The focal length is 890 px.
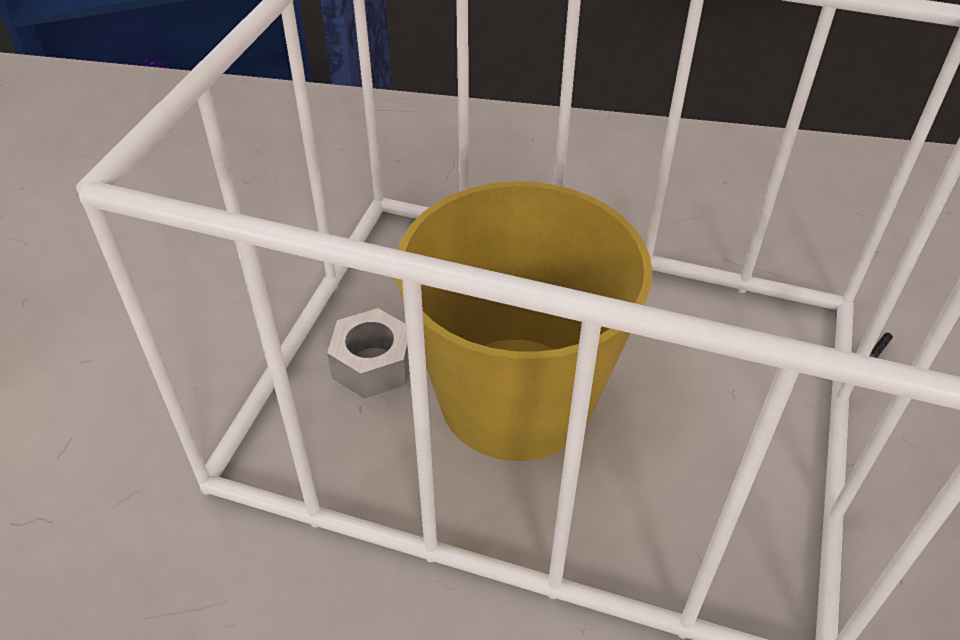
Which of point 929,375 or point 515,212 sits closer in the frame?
point 929,375

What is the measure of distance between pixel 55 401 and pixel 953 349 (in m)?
0.389

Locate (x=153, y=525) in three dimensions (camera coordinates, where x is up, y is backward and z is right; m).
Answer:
(-0.077, -0.332, -0.122)

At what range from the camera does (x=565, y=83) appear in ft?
1.206

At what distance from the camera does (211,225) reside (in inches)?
8.87

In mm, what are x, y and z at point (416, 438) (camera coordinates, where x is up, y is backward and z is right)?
(-36, -268, -19)

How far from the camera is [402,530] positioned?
0.331 m

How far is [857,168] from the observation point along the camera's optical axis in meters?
0.483

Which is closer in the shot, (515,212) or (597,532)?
(597,532)

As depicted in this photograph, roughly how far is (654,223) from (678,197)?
69mm

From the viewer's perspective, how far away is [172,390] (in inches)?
11.68

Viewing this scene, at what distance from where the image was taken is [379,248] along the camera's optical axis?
8.55 inches

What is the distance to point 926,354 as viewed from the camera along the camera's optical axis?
0.259 m

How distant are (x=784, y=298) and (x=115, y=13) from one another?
204.1cm

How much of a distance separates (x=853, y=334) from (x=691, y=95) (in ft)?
6.187

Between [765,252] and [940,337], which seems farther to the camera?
[765,252]

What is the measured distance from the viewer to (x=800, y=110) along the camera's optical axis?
34.4 cm
